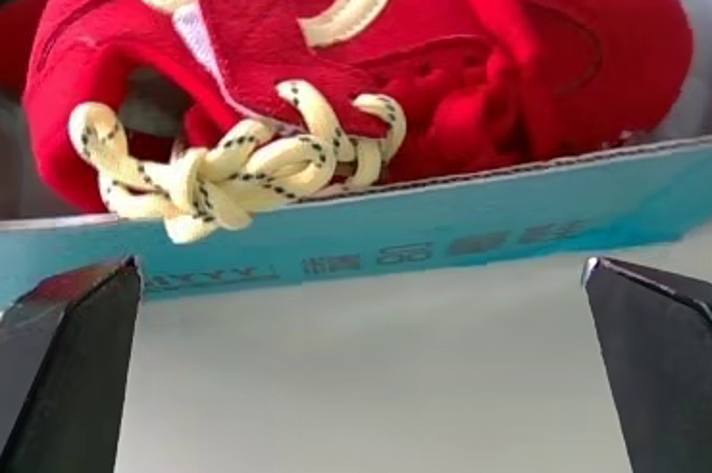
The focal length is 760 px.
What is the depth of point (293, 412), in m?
0.205
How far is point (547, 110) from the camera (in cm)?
16.7
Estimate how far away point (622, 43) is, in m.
0.173
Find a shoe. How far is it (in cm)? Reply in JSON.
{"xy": [326, 72], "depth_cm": 15.9}
